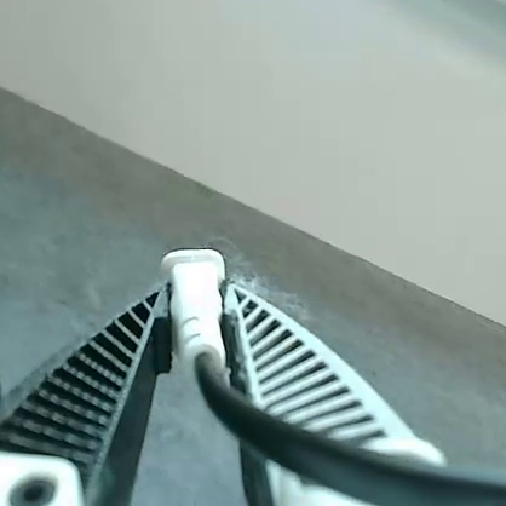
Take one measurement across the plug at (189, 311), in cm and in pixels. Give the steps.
Physical span ≈ 1.2 cm
Endpoints: (170, 312), (222, 311)
Apparent span = √((222 − 170)² + (312 − 311)²) = 52 px
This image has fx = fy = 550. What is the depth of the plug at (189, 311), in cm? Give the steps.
Depth = focal length × physical span ÷ apparent span = 550 × 1.2 ÷ 52 = 12.7 cm
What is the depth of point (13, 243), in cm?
34.7
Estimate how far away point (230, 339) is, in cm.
10.8
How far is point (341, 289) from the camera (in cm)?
47.4
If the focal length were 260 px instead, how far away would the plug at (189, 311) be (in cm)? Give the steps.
Depth = focal length × physical span ÷ apparent span = 260 × 1.2 ÷ 52 = 6.0 cm
